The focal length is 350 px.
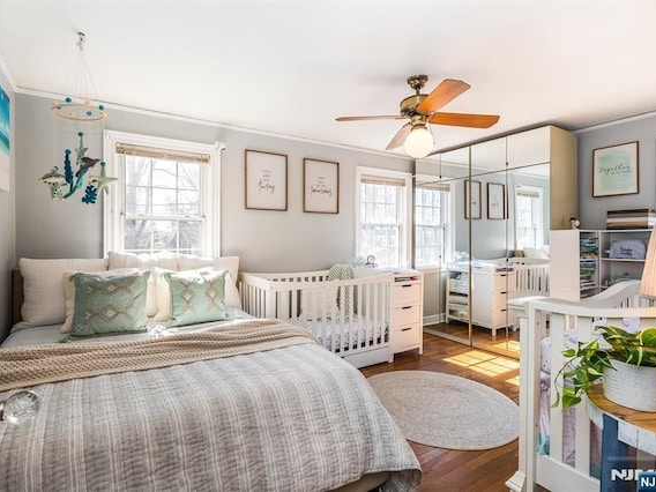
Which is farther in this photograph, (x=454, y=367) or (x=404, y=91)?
(x=454, y=367)

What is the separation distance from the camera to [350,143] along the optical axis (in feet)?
13.6

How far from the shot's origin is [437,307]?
4777 millimetres

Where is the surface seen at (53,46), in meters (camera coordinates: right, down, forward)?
(-1.62, -1.17, 2.00)

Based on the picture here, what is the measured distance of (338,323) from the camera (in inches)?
129

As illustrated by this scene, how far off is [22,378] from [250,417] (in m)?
0.91

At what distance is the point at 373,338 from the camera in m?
3.36

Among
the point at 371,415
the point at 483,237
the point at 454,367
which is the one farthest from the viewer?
the point at 483,237

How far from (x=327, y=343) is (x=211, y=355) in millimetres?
1530

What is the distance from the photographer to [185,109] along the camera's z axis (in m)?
3.00

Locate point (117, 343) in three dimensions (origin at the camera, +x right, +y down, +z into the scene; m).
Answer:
(-1.05, 0.49, 1.71)

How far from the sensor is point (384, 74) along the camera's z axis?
2.42 meters

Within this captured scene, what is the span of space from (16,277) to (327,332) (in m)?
2.37

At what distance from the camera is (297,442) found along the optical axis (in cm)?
139

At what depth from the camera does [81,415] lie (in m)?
1.15

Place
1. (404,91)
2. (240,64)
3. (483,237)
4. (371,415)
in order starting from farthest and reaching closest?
(483,237) > (404,91) > (240,64) > (371,415)

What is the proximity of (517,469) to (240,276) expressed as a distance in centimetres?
249

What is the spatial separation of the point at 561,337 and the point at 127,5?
253cm

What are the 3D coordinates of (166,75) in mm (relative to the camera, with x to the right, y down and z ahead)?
(-1116, -1176, 2385)

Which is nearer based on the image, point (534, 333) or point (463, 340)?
point (534, 333)

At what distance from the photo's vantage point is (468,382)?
2.97 m

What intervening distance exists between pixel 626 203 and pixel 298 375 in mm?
3623

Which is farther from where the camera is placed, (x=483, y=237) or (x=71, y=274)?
(x=483, y=237)
